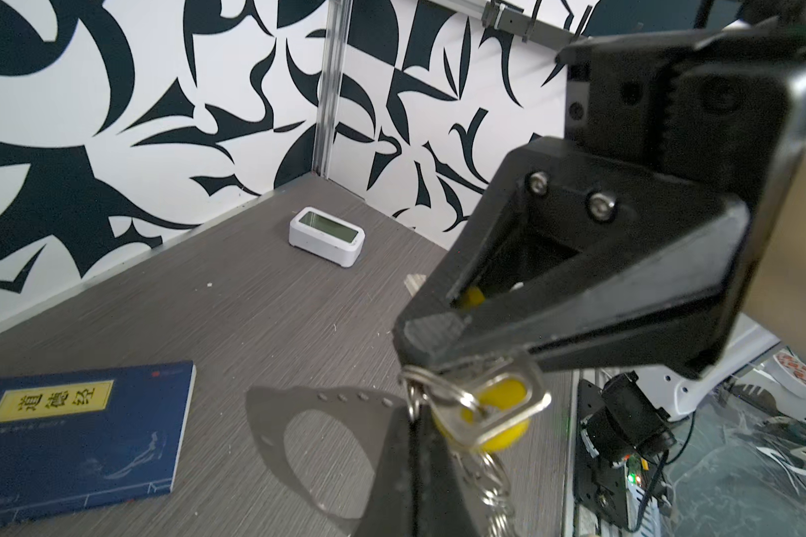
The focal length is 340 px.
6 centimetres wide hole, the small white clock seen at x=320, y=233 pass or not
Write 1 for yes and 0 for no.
0
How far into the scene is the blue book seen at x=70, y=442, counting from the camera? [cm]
34.4
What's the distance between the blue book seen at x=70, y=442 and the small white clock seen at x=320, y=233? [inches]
15.8
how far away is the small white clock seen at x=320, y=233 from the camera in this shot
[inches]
25.2
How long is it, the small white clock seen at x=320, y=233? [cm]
14.2
